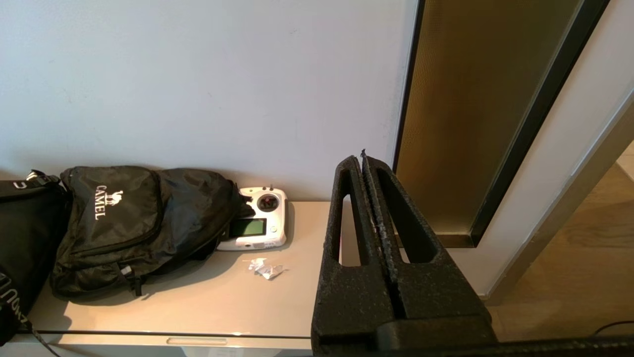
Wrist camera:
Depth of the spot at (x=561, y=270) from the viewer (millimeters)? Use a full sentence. In this image, the depth of the spot at (x=561, y=270) is roughly 1541 mm.
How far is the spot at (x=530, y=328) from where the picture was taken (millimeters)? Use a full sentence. Looking through the camera, the spot at (x=530, y=328) is about 1380 mm away.
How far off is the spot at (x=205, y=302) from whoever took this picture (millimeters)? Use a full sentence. The distance from the camera to the spot at (x=205, y=302) is 654 mm.
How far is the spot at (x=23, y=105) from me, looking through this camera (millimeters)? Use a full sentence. The spot at (x=23, y=105) appears at a camera distance of 663 mm.
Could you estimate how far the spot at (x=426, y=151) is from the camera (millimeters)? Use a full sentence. The camera is separated from the spot at (x=426, y=151) by 721 mm.
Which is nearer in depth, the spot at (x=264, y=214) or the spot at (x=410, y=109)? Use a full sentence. In the comparison between the spot at (x=264, y=214) and the spot at (x=410, y=109), the closer to the camera is the spot at (x=410, y=109).
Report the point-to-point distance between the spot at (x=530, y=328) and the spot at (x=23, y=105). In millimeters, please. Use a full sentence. Going straight from the spot at (x=530, y=328) to the spot at (x=23, y=105) covers 1885 mm.
